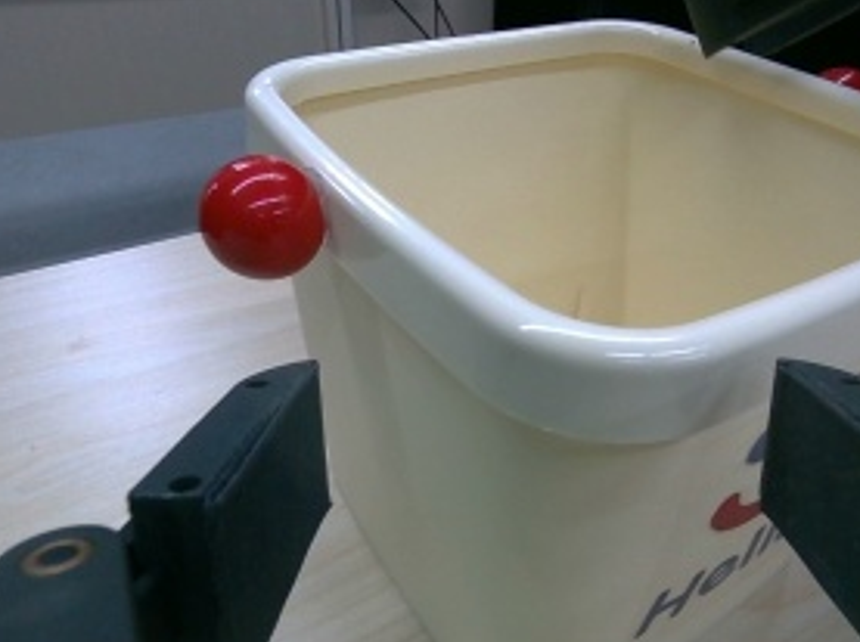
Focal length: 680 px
Input: With the camera held level facing south, which way from centre lies the bin @ (631, 215), west or east?
(1) west (2) east
Output: (1)
Input: Would the small red ball @ (262, 218) have to move leftward in the picture to reach its centre?
(1) no (2) yes
Output: (1)
